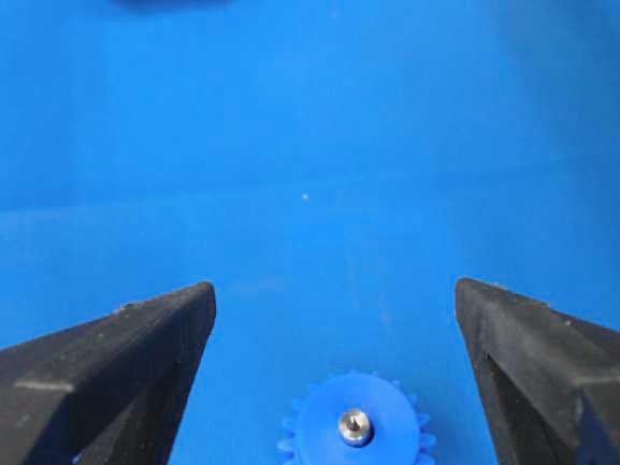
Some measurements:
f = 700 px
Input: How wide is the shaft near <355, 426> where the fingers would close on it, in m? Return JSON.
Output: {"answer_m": 0.013}
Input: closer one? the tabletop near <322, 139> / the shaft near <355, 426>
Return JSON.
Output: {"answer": "shaft"}
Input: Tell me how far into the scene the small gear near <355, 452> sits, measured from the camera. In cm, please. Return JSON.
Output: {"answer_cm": 26.7}
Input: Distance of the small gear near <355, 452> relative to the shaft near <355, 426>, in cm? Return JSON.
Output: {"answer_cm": 1.0}
